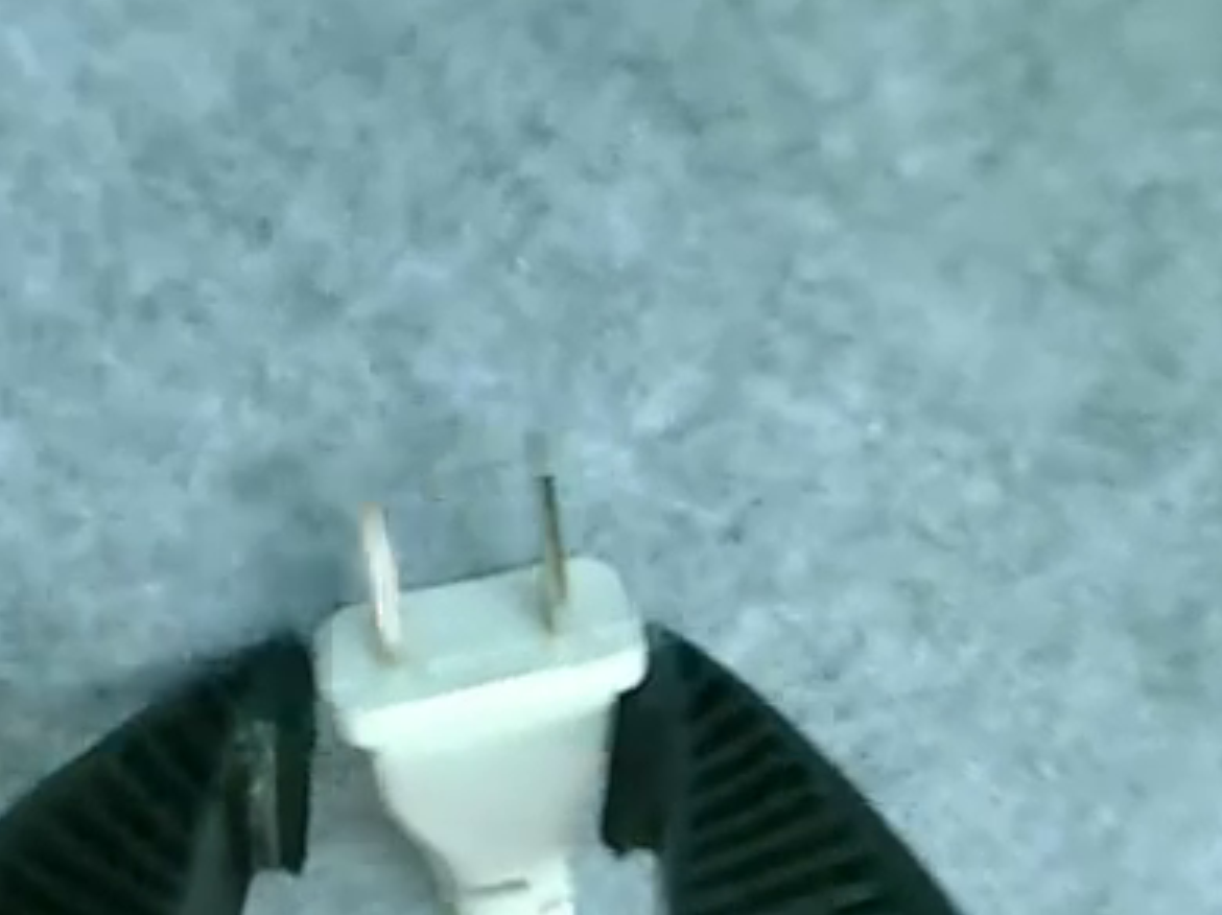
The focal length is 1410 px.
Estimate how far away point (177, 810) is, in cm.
10.0
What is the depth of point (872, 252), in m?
0.115
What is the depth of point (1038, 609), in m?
0.130
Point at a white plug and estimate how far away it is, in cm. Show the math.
Position in the image: (484, 659)
Opposite edges: (336, 732), (604, 797)
Apparent size = √((604 - 336)² + (797 - 732)²) = 276 px
Physical size ≈ 2.3 cm
Distance from the camera = focal length × physical size / apparent size = 1410 × 2.3 / 276 = 11.7 cm
